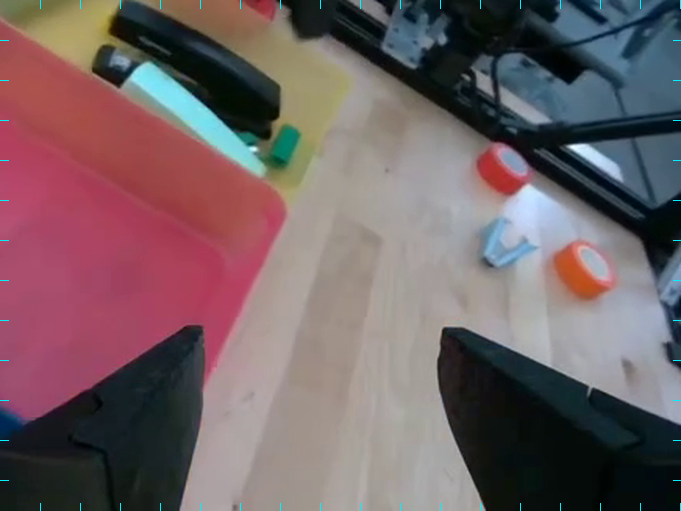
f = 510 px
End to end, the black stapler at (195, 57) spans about 147 mm.
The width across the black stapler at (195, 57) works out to 37 mm.
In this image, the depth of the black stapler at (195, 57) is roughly 387 mm.
